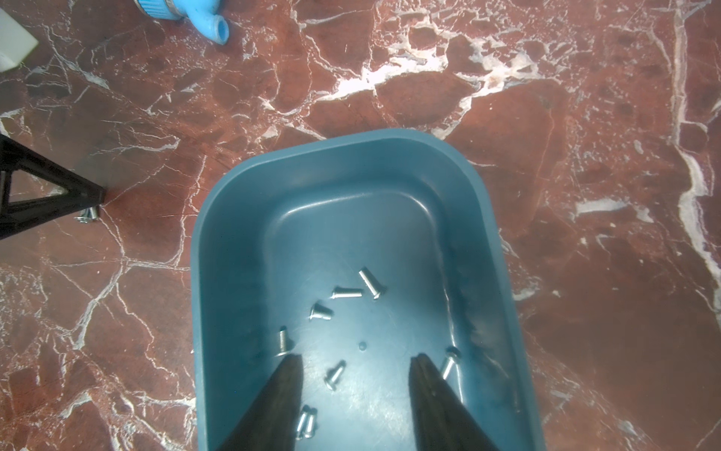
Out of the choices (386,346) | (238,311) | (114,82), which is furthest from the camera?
(114,82)

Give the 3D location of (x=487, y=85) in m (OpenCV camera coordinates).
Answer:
(0.107, -0.103, 0.203)

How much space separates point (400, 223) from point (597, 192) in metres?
0.144

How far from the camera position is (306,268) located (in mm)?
199

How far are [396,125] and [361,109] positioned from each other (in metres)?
0.033

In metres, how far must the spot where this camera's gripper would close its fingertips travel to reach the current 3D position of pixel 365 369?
0.103

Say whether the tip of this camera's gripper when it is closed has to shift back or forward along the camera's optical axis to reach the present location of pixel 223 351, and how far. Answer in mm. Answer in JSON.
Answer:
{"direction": "forward", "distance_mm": 50}

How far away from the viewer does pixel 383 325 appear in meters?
0.187

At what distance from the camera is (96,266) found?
22.5 cm

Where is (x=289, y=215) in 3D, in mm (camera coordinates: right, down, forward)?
(-53, -5, 205)

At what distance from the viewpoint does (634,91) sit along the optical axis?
18.9cm

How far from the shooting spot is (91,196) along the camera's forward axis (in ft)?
0.726

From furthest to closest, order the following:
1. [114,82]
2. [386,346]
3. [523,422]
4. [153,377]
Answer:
[114,82]
[153,377]
[386,346]
[523,422]

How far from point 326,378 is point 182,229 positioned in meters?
0.167

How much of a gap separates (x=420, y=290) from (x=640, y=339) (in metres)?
0.147

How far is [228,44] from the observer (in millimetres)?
238

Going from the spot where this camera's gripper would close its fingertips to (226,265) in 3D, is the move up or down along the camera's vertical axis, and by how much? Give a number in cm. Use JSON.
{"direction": "up", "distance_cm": 2.6}

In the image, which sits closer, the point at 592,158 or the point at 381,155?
the point at 381,155

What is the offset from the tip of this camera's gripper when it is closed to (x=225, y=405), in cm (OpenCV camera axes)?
(-7.2, 4.3, 4.4)

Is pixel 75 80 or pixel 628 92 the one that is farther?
pixel 75 80

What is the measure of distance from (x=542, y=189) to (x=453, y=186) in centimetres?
8.4

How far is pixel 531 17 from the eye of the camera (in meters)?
0.206

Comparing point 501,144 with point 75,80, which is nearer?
point 501,144

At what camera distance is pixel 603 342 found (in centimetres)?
17.2

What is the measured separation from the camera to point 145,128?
0.778 ft

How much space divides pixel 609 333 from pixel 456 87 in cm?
19.8

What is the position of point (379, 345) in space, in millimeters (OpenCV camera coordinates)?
(18, 84, 186)
